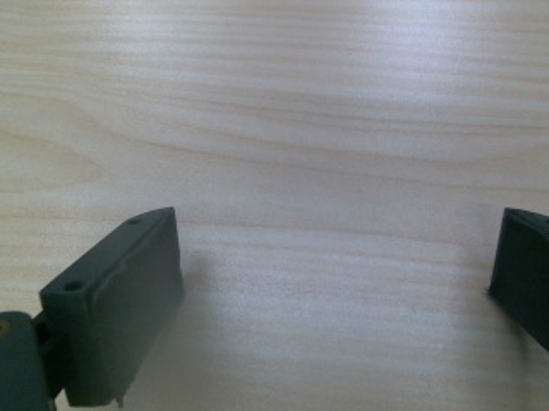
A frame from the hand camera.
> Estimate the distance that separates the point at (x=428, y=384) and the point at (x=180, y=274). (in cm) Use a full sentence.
From the point at (x=428, y=384) to the point at (x=180, y=274) it is 6.8 centimetres.
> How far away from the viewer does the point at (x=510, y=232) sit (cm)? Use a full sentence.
The camera is separated from the point at (x=510, y=232) by 8.0 centimetres.
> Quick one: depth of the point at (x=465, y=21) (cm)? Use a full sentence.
Seen from the camera, the point at (x=465, y=21) lies at a depth of 14.8 centimetres.
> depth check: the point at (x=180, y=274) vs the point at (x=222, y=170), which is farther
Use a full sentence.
Between the point at (x=180, y=274) and the point at (x=222, y=170), the more distant from the lens is the point at (x=222, y=170).
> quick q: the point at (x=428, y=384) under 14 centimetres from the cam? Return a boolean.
true
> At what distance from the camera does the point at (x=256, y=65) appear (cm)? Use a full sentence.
By my estimate, the point at (x=256, y=65) is 14.2 centimetres from the camera.
